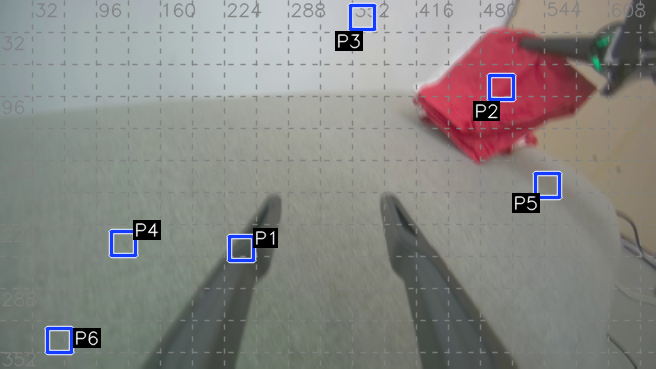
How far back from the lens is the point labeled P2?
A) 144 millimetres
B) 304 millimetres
B
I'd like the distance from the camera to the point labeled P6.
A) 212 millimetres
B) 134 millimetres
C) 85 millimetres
C
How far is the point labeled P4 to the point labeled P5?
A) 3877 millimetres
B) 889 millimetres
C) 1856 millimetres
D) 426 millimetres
D
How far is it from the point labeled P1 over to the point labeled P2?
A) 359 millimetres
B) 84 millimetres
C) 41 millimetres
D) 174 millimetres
A
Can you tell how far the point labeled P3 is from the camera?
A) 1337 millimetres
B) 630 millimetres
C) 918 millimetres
B
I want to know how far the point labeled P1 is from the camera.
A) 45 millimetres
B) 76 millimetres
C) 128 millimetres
B
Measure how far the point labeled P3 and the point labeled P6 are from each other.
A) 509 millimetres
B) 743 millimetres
B
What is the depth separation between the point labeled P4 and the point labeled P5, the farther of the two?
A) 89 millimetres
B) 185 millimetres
B
